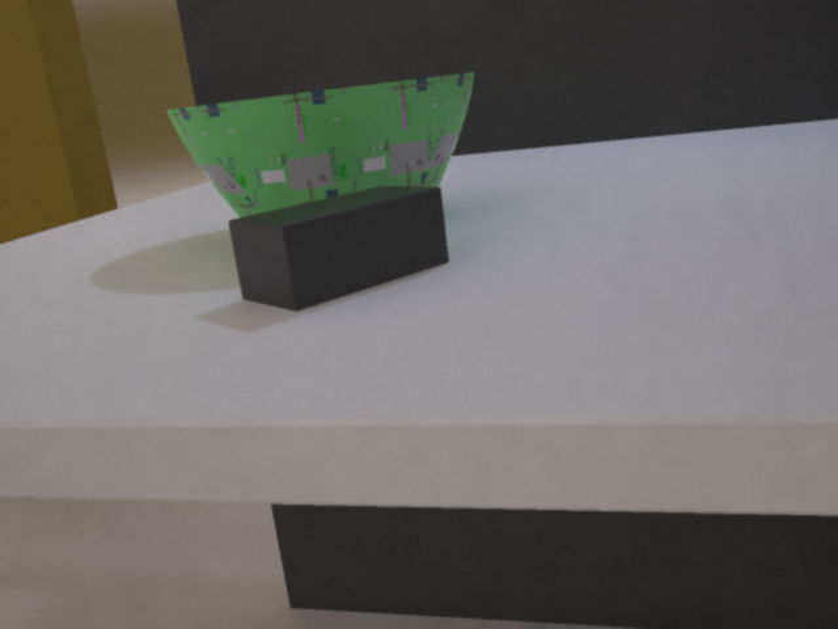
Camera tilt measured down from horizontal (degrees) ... 16°
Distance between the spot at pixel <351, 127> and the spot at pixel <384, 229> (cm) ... 9.9 cm
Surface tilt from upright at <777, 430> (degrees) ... 1°
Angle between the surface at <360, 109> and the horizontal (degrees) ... 73°
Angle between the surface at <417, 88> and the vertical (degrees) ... 14°
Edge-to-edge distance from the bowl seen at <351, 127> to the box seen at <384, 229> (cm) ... 3.7 cm
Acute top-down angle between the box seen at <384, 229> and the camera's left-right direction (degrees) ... 42°
